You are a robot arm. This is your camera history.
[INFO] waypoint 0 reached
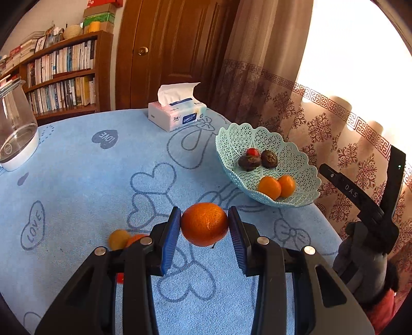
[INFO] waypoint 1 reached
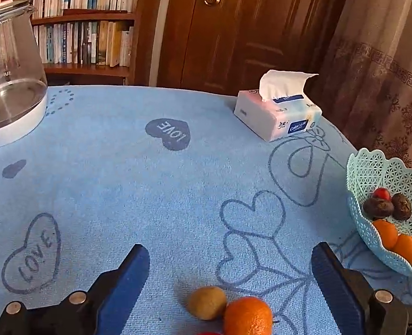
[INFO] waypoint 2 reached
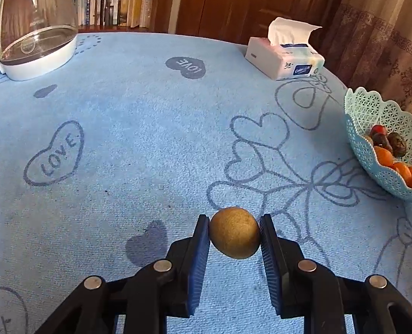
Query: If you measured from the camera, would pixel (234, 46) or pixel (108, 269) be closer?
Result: Pixel (108, 269)
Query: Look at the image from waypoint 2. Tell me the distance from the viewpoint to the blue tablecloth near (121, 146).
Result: 8.3 in
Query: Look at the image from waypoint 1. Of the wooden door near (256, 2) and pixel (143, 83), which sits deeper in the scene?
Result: Pixel (143, 83)
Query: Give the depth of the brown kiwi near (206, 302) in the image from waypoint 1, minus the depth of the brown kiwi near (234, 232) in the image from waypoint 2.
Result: 2.0 in
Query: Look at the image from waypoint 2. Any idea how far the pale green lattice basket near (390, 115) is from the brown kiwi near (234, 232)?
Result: 14.4 in
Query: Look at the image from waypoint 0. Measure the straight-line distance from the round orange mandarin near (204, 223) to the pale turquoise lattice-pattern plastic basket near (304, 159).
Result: 11.3 in
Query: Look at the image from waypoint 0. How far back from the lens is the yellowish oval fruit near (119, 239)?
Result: 5.5 in
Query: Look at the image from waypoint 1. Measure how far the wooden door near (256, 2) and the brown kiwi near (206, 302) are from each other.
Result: 48.0 in
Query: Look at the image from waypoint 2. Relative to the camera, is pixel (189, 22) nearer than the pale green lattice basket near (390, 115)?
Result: No
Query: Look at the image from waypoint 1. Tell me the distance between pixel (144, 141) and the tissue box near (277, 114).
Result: 7.4 in
